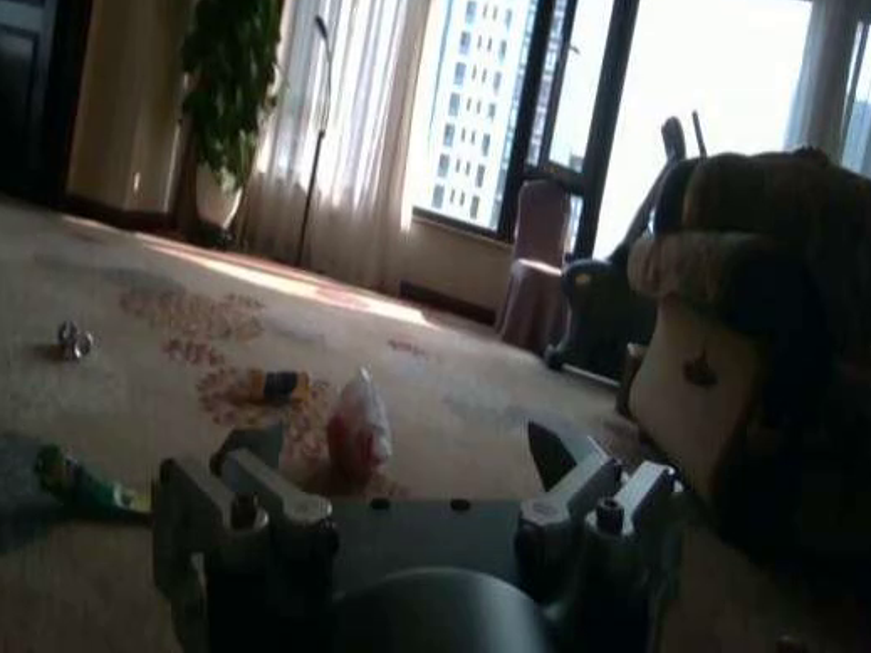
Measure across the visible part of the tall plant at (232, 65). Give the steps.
Physical span: about 60.6 cm
Opposite edges: (181, 66), (273, 65)
Span in the image = sqrt((273 - 181)^2 + (66 - 65)^2) = 92 px
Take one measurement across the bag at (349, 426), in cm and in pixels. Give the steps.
Physical span: about 14.3 cm
Opposite edges: (328, 426), (388, 426)
Span in the image = 388 - 328 = 60 px
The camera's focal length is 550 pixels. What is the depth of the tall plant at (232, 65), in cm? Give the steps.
Distance = focal length * physical span / span in the image = 550 * 60.6 / 92 = 362.3 cm
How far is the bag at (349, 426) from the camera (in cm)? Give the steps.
Distance = focal length * physical span / span in the image = 550 * 14.3 / 60 = 131.1 cm
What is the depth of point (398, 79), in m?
4.143
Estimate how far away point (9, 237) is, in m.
2.465
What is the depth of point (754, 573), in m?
1.379
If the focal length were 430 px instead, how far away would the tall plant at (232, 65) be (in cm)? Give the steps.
Distance = focal length * physical span / span in the image = 430 * 60.6 / 92 = 283.2 cm
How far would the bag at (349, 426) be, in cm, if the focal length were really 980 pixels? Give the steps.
Distance = focal length * physical span / span in the image = 980 * 14.3 / 60 = 233.6 cm
